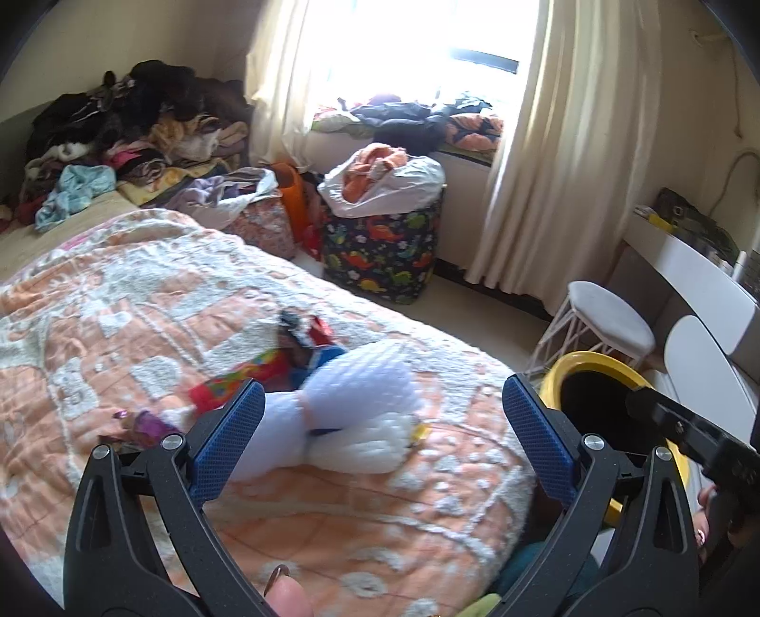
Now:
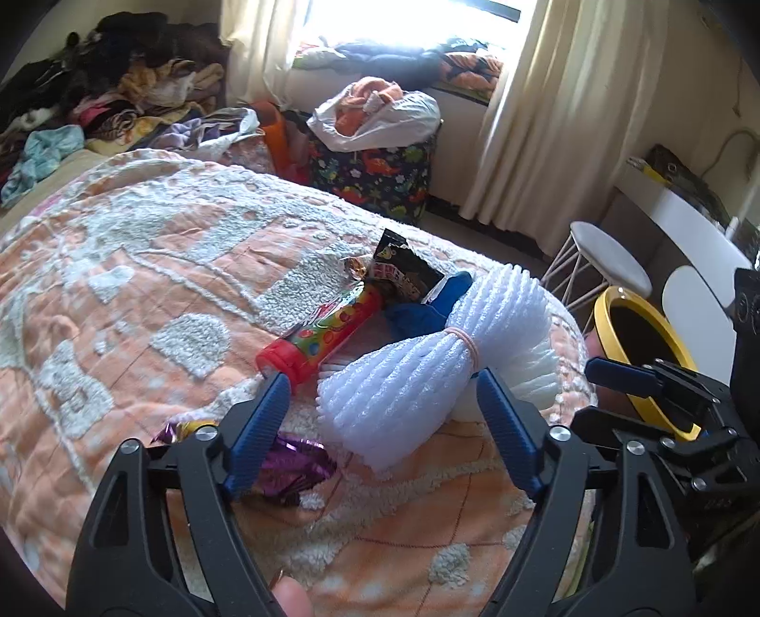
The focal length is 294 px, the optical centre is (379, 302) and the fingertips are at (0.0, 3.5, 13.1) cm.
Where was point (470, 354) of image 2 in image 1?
[304, 412]
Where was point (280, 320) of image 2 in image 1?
[218, 370]
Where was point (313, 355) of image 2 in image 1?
[220, 396]
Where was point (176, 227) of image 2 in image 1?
[168, 287]
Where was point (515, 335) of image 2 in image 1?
[353, 403]
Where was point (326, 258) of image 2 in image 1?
[266, 326]
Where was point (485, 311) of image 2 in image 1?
[326, 380]
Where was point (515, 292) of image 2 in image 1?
[367, 366]
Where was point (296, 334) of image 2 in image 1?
[214, 381]
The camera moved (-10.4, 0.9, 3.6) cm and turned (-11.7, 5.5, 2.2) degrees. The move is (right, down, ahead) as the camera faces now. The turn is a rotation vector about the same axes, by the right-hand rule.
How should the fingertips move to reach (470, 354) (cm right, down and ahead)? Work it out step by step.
Same point in image 1: (304, 412)
Lens distortion: small
Without the rotation = (304, 412) rotated by (11.7, -5.5, -2.2) degrees = (281, 353)
Parallax in x = 281 - 470 = -189 px
Pixels from centre = 281 - 379 = -98 px
Depth = (focal length * move right - pixels from centre * move ahead) / parallax = (294 * (-10.4) - (-98) * 3.6) / (-189) = (-3057.6 - (-352.8)) / (-189) = -2704.8 / (-189) = 14.3 cm
Right of the camera: about 4.7 cm
Down from the camera: about 2.6 cm
From the fingertips = (right, down, depth) - fingertips = (4.7, 2.6, 14.3) - (0.0, 3.5, 13.1) = (4.7, -0.9, 1.2) cm
Between the fingers? maybe
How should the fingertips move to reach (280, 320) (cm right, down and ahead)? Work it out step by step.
Same point in image 1: (218, 370)
Lens distortion: too large to triangulate
Depth by eye: about 19.9 cm
Right of the camera: about -6.9 cm
Down from the camera: about 1.3 cm
From the fingertips = (right, down, depth) - fingertips = (-6.9, 1.3, 19.9) - (0.0, 3.5, 13.1) = (-6.9, -2.2, 6.8) cm
Between the fingers? no
